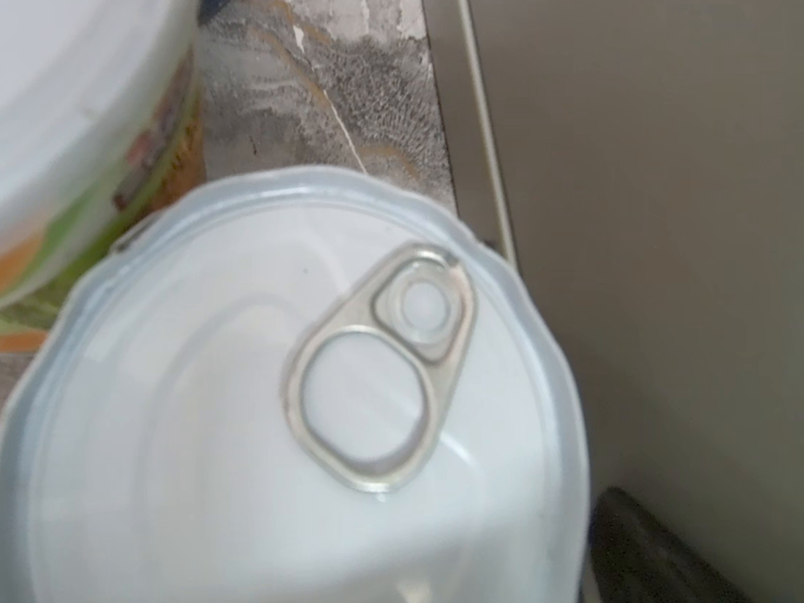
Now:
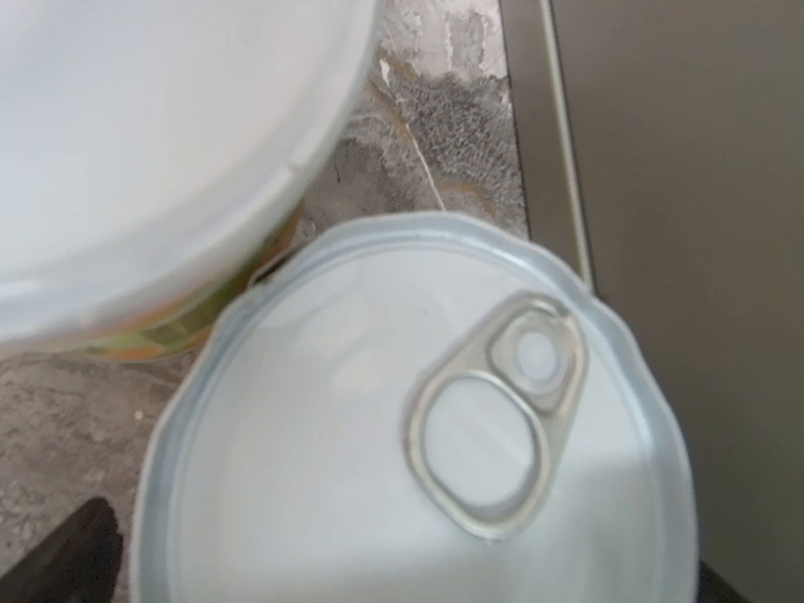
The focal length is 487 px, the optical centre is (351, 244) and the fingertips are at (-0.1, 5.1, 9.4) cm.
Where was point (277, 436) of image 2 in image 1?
[142, 406]
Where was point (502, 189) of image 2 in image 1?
[425, 151]
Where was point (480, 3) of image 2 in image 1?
out of view
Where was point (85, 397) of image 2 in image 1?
out of view
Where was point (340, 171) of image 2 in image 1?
[256, 142]
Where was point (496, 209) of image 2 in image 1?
[420, 172]
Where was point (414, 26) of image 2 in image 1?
out of view
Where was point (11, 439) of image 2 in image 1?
out of view
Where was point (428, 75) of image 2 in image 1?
[345, 39]
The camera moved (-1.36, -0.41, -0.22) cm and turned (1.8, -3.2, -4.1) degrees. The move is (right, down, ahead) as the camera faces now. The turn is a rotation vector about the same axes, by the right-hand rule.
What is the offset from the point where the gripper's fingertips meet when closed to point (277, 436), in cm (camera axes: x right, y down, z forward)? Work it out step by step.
Same point in image 1: (142, 406)
Lens distortion: small
Corrected for the turn = (142, 406) rotated by (-1.8, 3.2, 4.1) degrees = (160, 405)
Shift in x = 160 - 277 = -117 px
Pixels from centre = 160 - 351 = -191 px
Depth = (focal length × move right - pixels from centre × move ahead) / shift = (487 × (-1.36) - (-191) × (-0.22)) / (-117) = (-662.32 - 42.02) / (-117) = -704.34 / (-117) = 6.0 cm
Right of the camera ≈ -0.9 cm
Down from the camera ≈ 2.2 cm
Offset = (right, down, depth) - fingertips = (-0.9, 2.2, 6.0) - (-0.1, 5.1, 9.4) = (-0.8, -2.9, -3.4) cm
Between the fingers? no
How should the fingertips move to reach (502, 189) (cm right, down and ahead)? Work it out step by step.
Same point in image 1: (425, 151)
Lens distortion: small
Corrected for the turn = (425, 151) rotated by (-1.8, 3.2, 4.1) degrees = (459, 172)
Shift in x = 459 - 502 = -43 px
Pixels from centre = 459 - 351 = 108 px
Depth = (focal length × move right - pixels from centre × move ahead) / shift = (487 × (-1.36) - 108 × (-0.22)) / (-43) = (-662.32 - (-23.76)) / (-43) = -638.56 / (-43) = 14.9 cm
Right of the camera = (x - centre x) × depth / focal length = (502 - 351) × 14.9 / 487 = 4.6 cm
Down from the camera = (y - centre y) × depth / focal length = (189 - 244) × 14.9 / 487 = -1.7 cm
Offset = (right, down, depth) - fingertips = (4.6, -1.7, 14.9) - (-0.1, 5.1, 9.4) = (4.7, -6.8, 5.5) cm
Between the fingers? no
